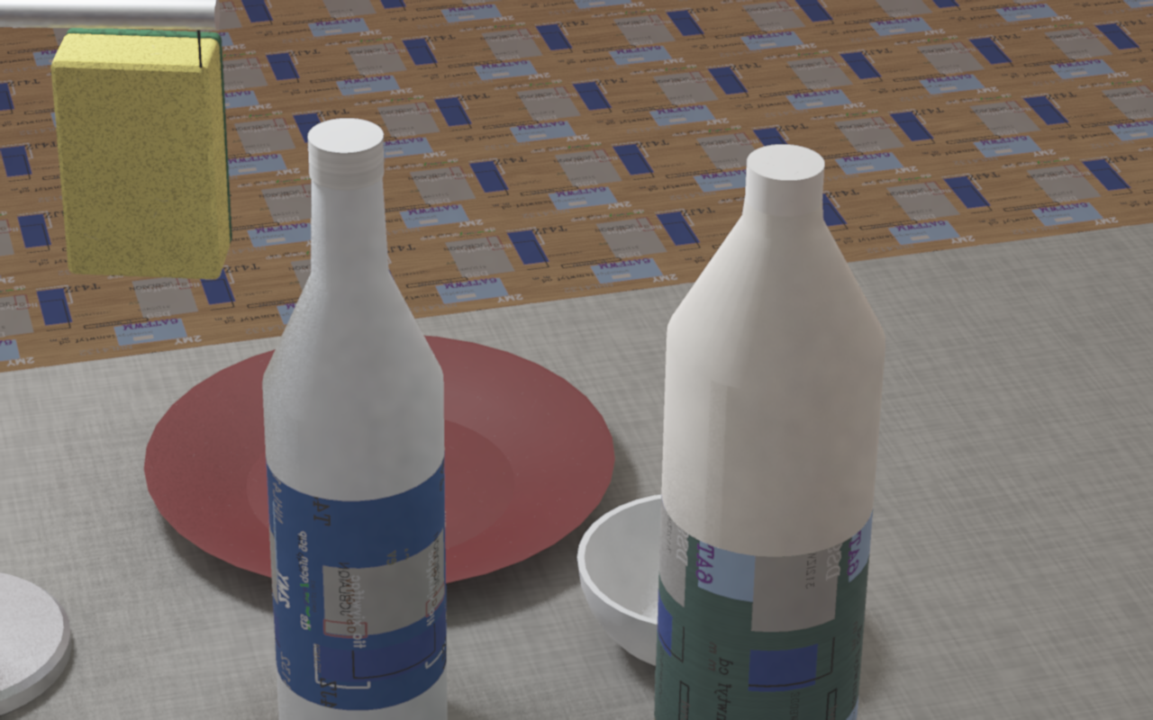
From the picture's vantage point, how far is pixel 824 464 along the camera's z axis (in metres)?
1.182

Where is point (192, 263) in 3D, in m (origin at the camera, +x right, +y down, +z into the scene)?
(-0.164, -0.041, 1.270)

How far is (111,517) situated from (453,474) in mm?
174

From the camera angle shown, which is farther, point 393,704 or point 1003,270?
point 1003,270

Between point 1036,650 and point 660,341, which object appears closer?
point 1036,650

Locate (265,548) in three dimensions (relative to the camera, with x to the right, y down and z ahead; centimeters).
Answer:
(-15.2, 9.2, 145.3)

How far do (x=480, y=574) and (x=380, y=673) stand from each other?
138 mm

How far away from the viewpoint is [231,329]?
329.2cm

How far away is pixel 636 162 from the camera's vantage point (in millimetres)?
3649

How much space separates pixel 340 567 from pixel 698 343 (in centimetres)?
19.4

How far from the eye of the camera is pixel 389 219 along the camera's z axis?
3.516 m

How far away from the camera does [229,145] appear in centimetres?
367.4

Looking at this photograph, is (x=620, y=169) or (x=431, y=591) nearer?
(x=431, y=591)

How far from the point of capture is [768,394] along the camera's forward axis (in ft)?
3.806

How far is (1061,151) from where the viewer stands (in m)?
3.689

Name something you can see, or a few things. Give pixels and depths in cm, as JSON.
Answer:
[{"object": "bottle", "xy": [355, 465], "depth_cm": 123.0}]

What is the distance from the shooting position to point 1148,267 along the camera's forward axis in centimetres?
172.6

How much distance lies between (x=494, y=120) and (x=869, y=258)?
1.849 ft
